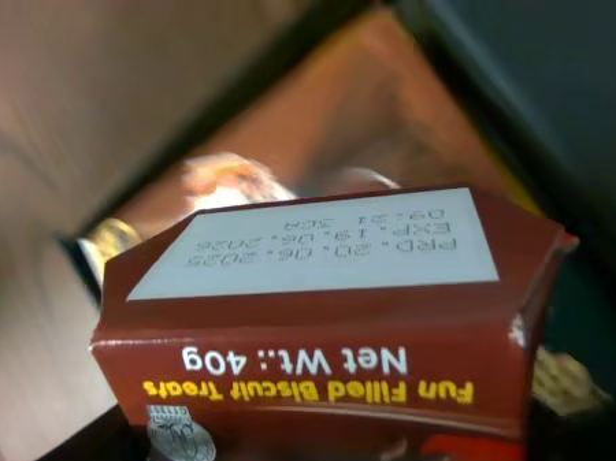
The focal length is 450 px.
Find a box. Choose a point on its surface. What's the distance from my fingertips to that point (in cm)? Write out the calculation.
Where the fingertips would meet: at (320, 407), depth ~ 9.5 cm
Box: at (315, 341), depth ~ 5.8 cm
Ahead = object depth - fingertip depth = 5.8 - 9.5 = -3.7 cm
Right of the fingertips ~ -0.1 cm
Down from the fingertips ~ -2.2 cm
Distance = sqrt(ahead**2 + right**2 + down**2) = sqrt((-3.7)**2 + (-0.1)**2 + (-2.2)**2) = 4.3 cm
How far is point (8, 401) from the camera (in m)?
0.34
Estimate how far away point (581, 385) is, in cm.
13.0
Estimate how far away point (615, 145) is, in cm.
19.4
